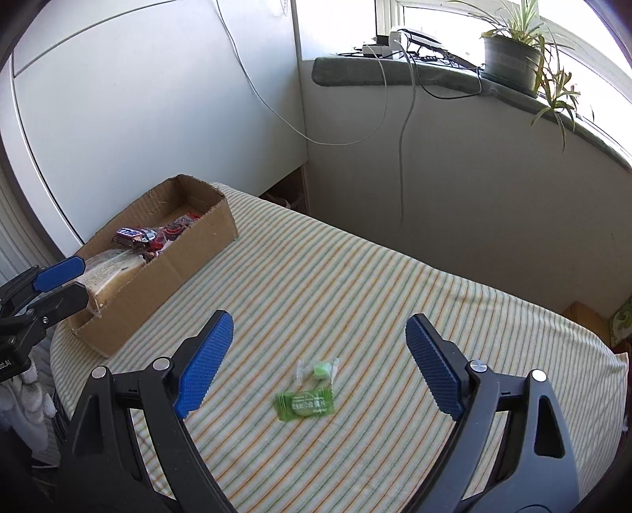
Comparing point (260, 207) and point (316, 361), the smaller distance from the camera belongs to point (316, 361).
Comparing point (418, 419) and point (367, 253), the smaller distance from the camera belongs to point (418, 419).
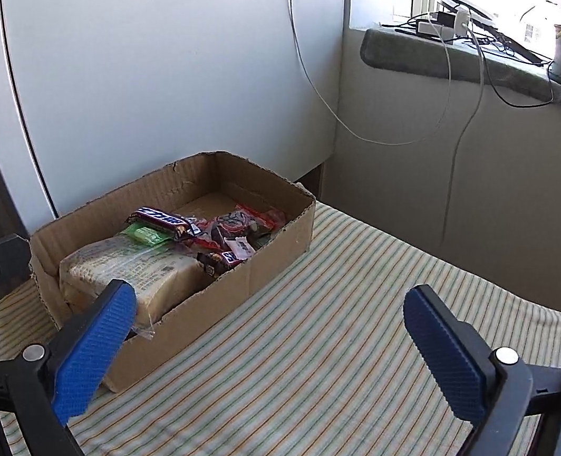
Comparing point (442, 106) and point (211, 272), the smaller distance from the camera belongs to point (211, 272).
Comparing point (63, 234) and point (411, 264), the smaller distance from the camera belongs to point (63, 234).
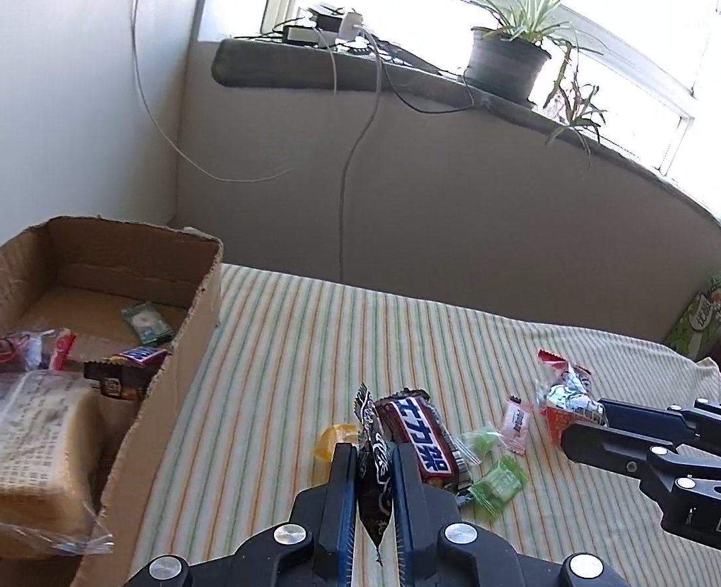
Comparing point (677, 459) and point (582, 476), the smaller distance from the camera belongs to point (677, 459).
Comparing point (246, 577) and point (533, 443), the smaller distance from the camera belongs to point (246, 577).
